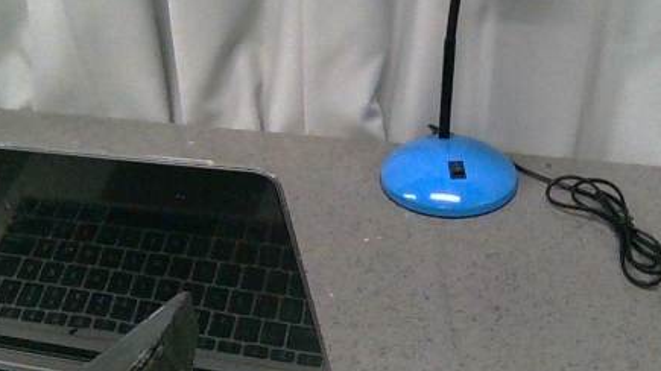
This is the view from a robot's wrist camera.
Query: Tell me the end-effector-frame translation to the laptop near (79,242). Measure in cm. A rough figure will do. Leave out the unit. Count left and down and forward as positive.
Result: 16, 12, 17
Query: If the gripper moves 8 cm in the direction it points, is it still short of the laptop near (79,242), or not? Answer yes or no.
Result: Yes
